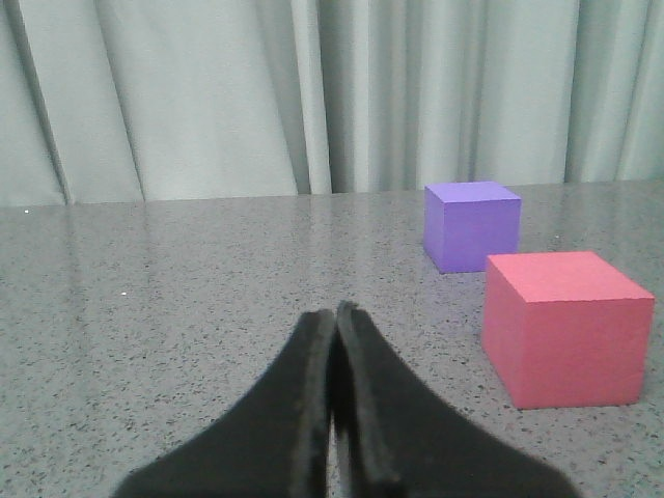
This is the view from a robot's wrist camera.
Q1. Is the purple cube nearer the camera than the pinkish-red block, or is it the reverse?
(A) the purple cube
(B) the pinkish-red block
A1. B

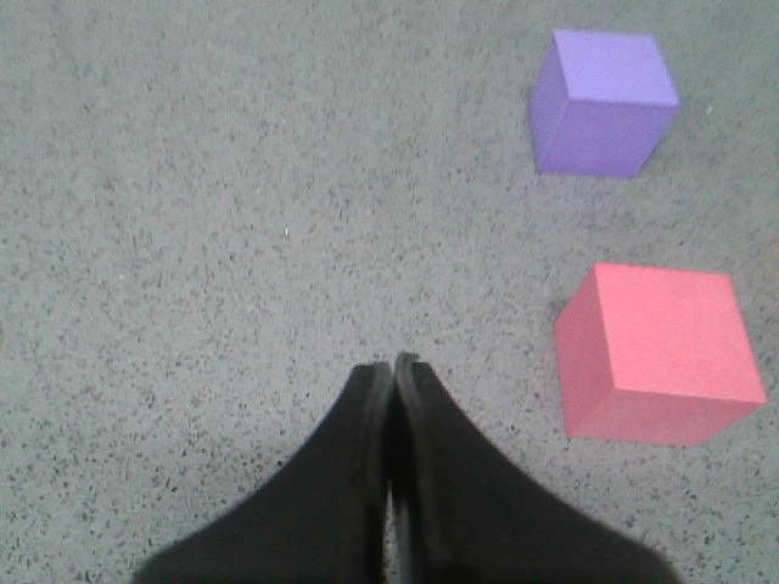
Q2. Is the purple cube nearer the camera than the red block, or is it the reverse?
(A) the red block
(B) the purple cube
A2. A

